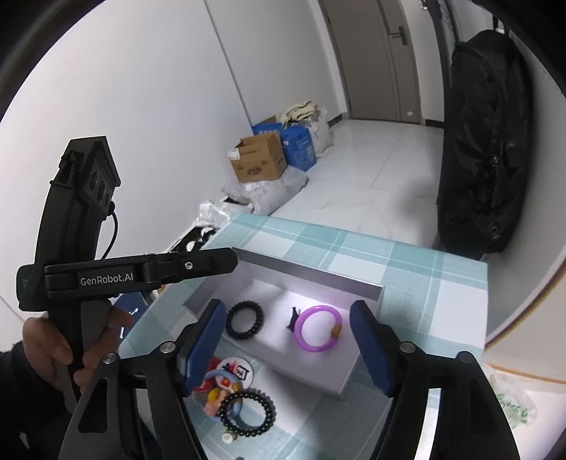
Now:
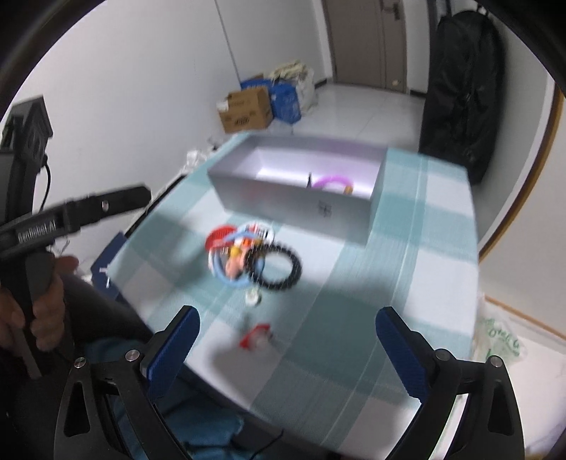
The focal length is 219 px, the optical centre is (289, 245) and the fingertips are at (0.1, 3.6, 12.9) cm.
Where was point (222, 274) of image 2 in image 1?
[203, 409]
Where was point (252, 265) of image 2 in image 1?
[227, 411]
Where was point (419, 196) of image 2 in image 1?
[426, 310]
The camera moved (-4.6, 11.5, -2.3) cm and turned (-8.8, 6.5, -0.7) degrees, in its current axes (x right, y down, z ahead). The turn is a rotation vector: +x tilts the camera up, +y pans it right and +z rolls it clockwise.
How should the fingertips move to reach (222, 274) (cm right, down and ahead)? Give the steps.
Same point in image 1: (203, 409)
Lens distortion: too large to triangulate
Estimated depth ~ 20.2 cm
Right of the camera ~ -6.4 cm
Down from the camera ~ 2.7 cm
Offset = (right, down, depth) - fingertips = (-6.4, 2.7, 20.2) - (0.1, 3.6, 12.9) = (-6.5, -0.9, 7.3) cm
Between the fingers? no
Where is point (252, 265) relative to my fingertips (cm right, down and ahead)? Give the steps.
Same point in image 1: (227, 411)
Lens distortion: too large to triangulate
Estimated depth ~ 19.2 cm
Right of the camera = (x - centre x) * depth / focal length = (252 - 289) * 19.2 / 219 = -3.2 cm
Down from the camera = (y - centre y) * depth / focal length = (265 - 245) * 19.2 / 219 = 1.8 cm
Offset = (right, down, depth) - fingertips = (-3.2, 1.8, 19.2) - (0.1, 3.6, 12.9) = (-3.3, -1.8, 6.3) cm
Between the fingers? no
